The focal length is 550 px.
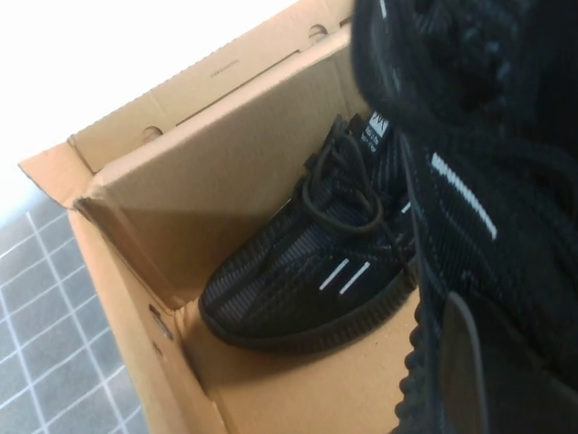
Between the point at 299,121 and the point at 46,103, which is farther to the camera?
the point at 46,103

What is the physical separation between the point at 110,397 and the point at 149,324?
13.3 cm

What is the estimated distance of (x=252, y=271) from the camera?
331mm

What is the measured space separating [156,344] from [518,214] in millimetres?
218

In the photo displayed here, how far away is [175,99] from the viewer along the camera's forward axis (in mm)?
500

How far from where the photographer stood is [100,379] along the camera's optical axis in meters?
0.40

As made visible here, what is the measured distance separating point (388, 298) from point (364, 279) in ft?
0.07

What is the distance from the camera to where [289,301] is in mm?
321

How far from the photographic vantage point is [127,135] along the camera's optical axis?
49.4cm

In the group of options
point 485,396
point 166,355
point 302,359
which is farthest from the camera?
point 302,359

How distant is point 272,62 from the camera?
1.645 ft

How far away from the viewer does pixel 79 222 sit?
32.0cm

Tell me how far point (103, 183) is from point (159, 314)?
8.8cm

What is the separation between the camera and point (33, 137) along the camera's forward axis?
19.71 inches

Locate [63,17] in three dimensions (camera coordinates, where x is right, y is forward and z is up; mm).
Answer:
(-184, 461, 163)

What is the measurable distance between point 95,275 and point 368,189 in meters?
0.15

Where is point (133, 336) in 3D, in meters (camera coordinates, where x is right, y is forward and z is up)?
(-0.072, 0.257, -0.055)

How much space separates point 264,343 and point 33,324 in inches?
9.09

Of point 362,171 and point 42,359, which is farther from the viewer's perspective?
point 42,359

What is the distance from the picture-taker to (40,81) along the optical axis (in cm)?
47.8

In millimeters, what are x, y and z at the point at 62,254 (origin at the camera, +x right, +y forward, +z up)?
(-201, 496, -34)

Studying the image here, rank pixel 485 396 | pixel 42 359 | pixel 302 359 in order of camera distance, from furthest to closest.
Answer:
pixel 42 359 > pixel 302 359 > pixel 485 396

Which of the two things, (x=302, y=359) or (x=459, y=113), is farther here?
(x=302, y=359)
